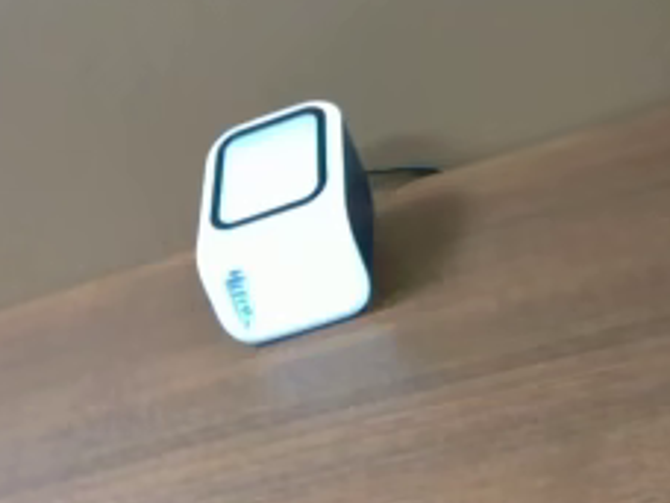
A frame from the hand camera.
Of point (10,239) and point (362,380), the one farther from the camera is point (10,239).
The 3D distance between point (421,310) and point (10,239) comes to 36.4 centimetres.
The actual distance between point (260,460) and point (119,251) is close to 30.8 centimetres.
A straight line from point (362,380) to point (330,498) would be 7.6 centimetres long.
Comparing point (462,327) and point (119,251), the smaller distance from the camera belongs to point (462,327).
